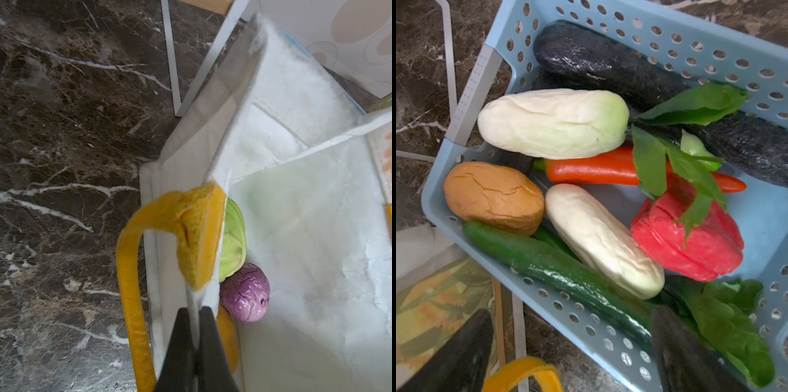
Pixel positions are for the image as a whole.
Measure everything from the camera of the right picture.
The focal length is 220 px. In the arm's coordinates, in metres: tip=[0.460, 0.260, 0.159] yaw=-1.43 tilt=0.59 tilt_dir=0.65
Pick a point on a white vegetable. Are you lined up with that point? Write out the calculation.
White vegetable: at (601, 237)
Spot straight below the gripper: (604, 264)
Gap right in the picture ~ -0.002 m
Gap up in the picture ~ 0.021 m
Picture right, in the arm's axes = (cos(yaw), sin(yaw)) = (cos(-1.43), sin(-1.43)) = (0.140, -0.990)
Picture up, in the arm's axes = (-sin(yaw), cos(yaw)) = (0.990, 0.140)
Move = gap right * picture right + gap up * picture up = -0.002 * (0.140, -0.990) + 0.021 * (0.990, 0.140) = (0.021, 0.005) m
Goal = tip + move = (0.460, 0.260) + (0.021, 0.005) = (0.481, 0.265) m
Distance to move = sqrt(0.021**2 + 0.005**2) = 0.022 m
Lined up (within 0.02 m)? 0.022 >= 0.02, so no
